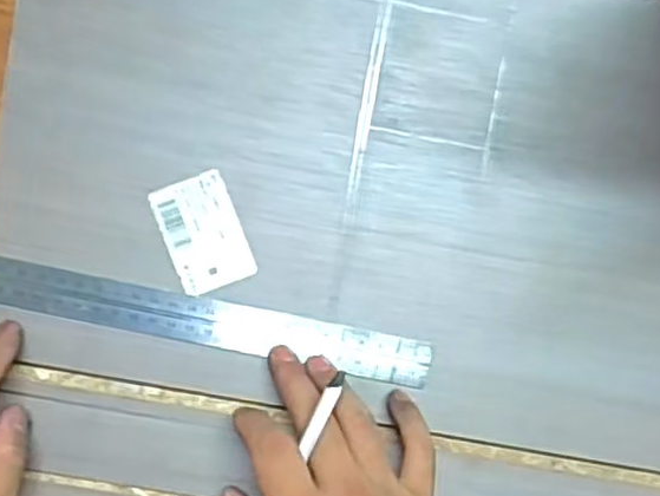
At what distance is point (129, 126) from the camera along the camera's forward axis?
1.415ft

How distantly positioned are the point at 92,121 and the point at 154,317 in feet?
0.347

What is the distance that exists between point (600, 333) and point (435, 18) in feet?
0.623

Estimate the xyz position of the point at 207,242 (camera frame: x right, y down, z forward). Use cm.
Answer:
(-6.4, -0.1, 42.8)

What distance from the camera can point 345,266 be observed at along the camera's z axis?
16.66 inches

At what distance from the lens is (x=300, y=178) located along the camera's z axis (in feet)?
1.409

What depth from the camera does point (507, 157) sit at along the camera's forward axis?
0.429 meters

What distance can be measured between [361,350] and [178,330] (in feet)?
0.324

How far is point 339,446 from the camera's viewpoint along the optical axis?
0.370m

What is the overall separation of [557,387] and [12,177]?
0.309m

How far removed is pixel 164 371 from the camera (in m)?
0.433

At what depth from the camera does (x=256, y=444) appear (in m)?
0.363

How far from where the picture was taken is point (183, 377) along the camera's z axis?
433 millimetres

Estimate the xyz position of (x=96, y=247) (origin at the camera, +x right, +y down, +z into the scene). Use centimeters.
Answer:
(-12.2, 0.2, 42.5)

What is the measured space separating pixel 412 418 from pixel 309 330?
0.073 metres

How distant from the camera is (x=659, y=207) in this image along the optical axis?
42.1 cm

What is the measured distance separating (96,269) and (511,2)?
0.262 m

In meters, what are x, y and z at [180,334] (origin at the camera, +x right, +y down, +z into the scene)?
(-0.079, 0.048, 0.424)
